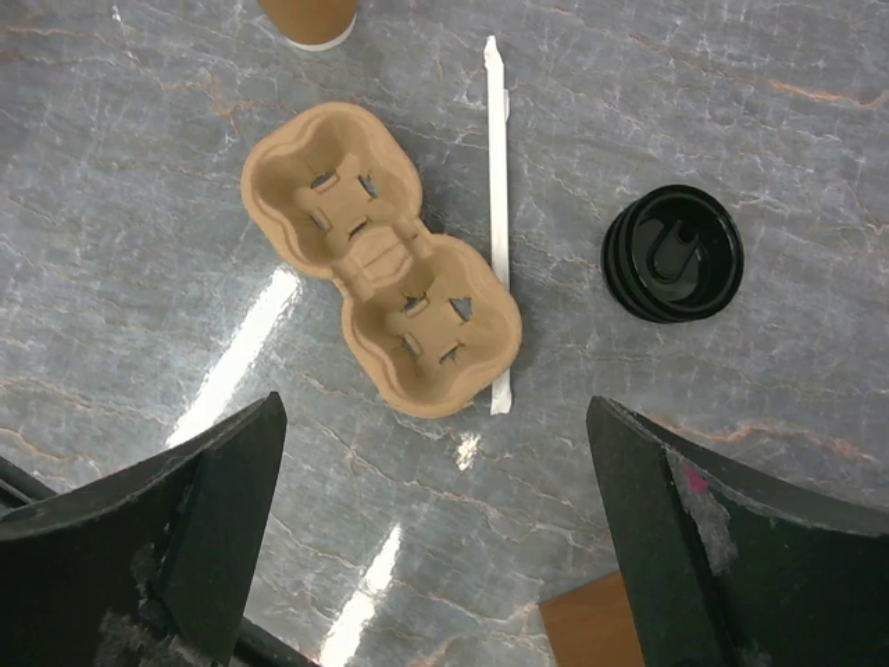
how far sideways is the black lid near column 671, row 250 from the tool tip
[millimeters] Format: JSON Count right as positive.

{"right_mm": 159}

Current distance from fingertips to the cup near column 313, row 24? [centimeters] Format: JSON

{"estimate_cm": 31.7}

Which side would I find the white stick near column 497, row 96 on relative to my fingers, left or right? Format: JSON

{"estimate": "right"}

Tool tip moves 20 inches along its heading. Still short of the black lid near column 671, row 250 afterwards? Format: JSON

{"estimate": false}

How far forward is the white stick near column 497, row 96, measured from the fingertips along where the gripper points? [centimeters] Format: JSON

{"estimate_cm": 30.8}

